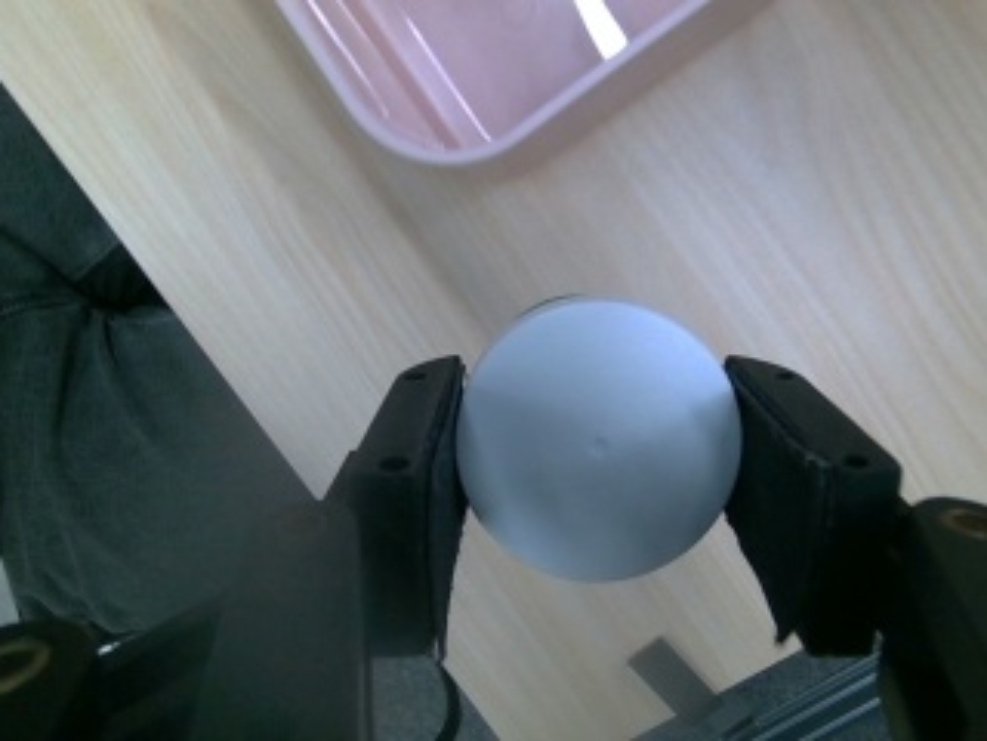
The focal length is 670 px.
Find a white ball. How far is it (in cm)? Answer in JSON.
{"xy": [599, 430], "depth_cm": 9.1}
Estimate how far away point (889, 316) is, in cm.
27.2
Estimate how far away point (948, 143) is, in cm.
25.6
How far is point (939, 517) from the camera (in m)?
0.070
